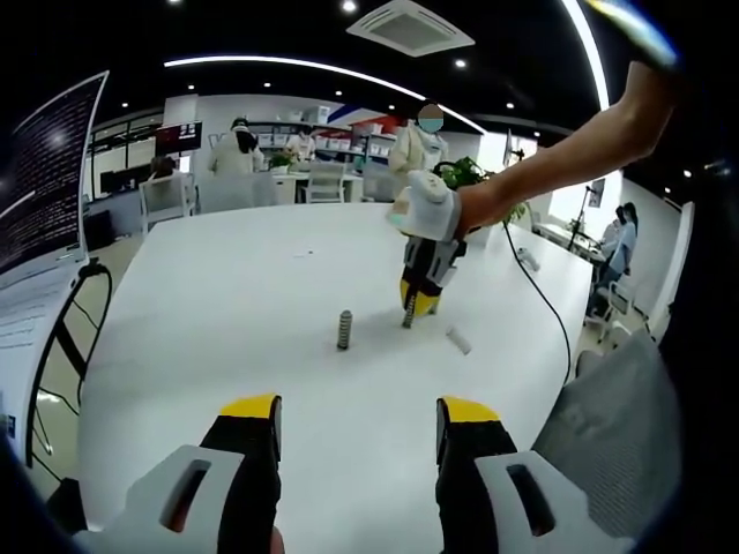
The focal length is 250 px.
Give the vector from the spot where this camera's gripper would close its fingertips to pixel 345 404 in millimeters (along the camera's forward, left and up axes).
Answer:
(129, 22, -69)

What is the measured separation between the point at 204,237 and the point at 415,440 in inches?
29.90

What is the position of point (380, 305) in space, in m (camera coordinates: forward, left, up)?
(0.427, -0.030, -0.031)

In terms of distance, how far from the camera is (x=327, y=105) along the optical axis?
4.594 m

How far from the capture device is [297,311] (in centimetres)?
38.2

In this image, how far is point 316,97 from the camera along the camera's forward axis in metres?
4.343

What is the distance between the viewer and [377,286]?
0.485 meters

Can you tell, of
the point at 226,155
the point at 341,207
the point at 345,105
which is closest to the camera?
the point at 341,207

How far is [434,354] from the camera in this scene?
331mm

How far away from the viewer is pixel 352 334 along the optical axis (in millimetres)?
351

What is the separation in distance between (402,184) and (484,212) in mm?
1516

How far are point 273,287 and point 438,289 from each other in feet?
0.956

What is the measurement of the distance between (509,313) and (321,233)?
57.9 centimetres

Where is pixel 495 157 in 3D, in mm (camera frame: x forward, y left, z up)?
(4737, -3269, 3202)

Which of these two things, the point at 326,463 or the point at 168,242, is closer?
the point at 326,463

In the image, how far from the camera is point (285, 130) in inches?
175.29

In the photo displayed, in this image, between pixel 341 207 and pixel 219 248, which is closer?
pixel 219 248

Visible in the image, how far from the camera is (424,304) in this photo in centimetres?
33.8

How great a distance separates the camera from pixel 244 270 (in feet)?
1.563

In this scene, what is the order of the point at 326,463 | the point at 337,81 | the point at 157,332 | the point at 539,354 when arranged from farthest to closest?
1. the point at 337,81
2. the point at 539,354
3. the point at 157,332
4. the point at 326,463

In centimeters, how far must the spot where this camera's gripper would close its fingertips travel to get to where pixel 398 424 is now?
14.6

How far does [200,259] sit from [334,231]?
431mm

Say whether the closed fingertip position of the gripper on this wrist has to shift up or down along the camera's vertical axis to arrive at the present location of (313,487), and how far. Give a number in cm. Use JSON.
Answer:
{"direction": "down", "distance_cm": 11.6}

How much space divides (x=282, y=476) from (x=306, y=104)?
6214 millimetres

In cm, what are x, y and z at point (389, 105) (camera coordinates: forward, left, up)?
(500.3, -68.9, 470.3)

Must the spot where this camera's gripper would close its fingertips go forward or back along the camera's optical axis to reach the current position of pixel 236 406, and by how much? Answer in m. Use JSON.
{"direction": "back", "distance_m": 0.031}

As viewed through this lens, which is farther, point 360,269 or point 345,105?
point 345,105
